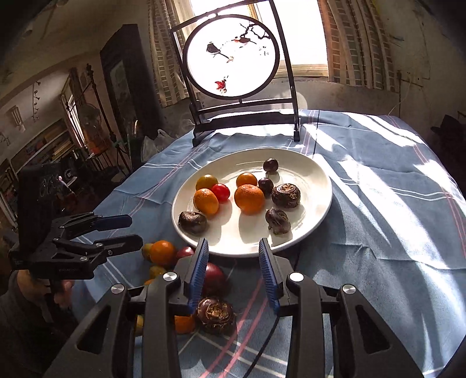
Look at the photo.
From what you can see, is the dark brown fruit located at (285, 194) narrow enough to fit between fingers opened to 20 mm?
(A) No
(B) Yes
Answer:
A
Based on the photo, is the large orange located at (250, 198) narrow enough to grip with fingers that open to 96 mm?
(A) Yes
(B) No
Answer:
A
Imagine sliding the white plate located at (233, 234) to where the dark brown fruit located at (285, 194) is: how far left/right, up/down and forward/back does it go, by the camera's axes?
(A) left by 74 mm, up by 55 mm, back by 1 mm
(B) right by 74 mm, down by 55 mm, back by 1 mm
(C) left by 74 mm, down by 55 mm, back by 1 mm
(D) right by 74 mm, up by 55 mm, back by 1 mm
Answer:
D
